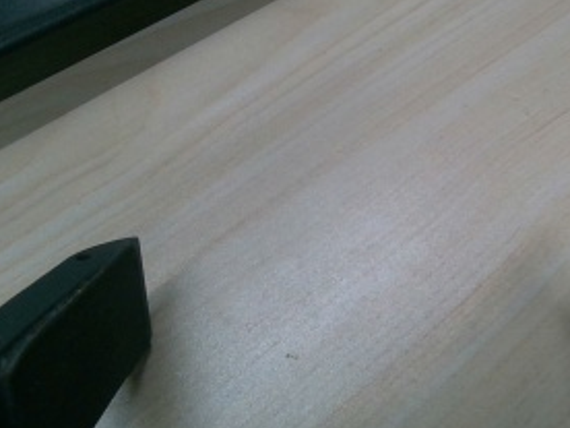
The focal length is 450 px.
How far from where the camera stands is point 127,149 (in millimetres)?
156

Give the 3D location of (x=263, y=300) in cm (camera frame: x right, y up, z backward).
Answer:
(-0.6, -2.6, -13.5)

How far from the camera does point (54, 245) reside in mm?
146

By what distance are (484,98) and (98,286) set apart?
13.6cm

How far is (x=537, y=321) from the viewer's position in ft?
0.411

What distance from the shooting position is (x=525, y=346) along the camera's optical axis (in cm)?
12.3

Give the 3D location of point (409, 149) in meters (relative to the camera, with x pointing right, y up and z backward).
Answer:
(0.042, 0.021, -0.148)

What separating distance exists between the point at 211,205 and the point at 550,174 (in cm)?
11.1

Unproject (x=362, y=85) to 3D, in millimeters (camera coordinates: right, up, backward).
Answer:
(28, 45, -158)

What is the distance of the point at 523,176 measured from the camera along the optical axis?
141mm

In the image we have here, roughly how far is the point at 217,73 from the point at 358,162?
0.200 feet

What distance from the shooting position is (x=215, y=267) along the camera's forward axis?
0.459 feet

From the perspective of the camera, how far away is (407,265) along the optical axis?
0.135m

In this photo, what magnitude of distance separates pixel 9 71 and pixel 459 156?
14.9cm

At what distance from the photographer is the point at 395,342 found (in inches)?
5.01

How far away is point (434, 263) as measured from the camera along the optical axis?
5.28 inches

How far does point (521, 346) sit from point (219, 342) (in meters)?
0.087

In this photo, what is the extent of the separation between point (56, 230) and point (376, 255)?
0.333 feet
